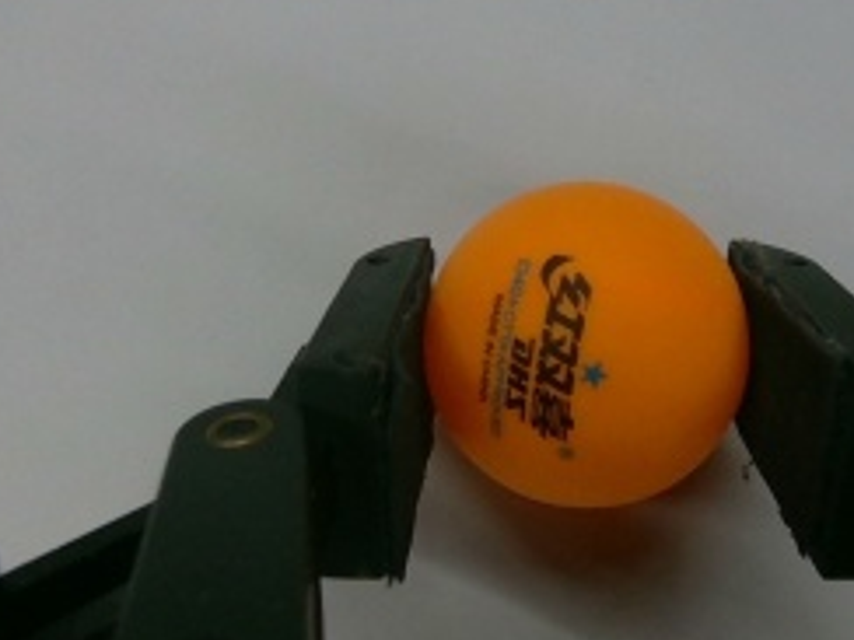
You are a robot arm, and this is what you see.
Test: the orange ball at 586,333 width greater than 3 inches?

No

